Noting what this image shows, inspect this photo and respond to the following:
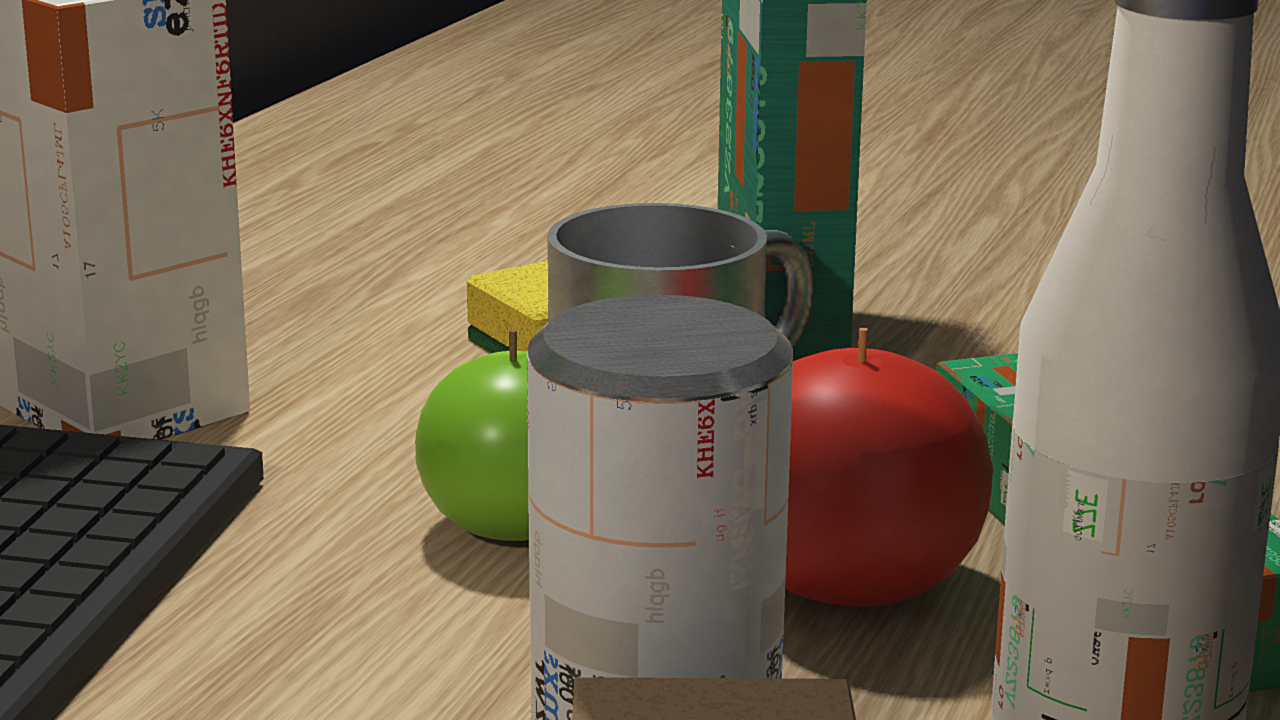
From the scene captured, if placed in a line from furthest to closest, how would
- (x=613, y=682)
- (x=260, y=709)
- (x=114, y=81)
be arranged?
(x=114, y=81)
(x=260, y=709)
(x=613, y=682)

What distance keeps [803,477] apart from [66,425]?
0.290 meters

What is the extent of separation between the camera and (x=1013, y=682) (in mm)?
520

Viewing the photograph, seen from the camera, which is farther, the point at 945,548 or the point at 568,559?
the point at 945,548

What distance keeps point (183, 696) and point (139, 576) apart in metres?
0.055

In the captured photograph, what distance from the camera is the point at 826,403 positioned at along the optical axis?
2.105ft

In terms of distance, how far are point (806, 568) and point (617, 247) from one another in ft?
0.631

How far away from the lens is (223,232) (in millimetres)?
784

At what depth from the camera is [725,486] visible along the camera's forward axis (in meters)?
0.529

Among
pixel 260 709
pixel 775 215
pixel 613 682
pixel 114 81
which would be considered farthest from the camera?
pixel 775 215

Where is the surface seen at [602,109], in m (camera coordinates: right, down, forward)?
(-0.021, -0.140, 1.231)

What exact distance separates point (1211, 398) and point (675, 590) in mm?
138

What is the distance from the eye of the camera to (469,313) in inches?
34.70

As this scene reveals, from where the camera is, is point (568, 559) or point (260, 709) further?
point (260, 709)

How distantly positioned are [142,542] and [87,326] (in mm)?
107

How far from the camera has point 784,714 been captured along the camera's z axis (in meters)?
0.510

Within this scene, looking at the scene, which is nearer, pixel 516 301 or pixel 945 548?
pixel 945 548

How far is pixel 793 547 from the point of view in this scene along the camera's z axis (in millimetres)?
643

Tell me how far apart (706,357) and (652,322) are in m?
0.027

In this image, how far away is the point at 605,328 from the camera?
0.549 meters

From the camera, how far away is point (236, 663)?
0.638 meters

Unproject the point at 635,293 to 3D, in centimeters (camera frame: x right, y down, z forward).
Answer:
(-0.1, -2.2, 73.1)

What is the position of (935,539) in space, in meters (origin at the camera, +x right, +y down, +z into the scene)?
(0.086, 0.052, 0.640)
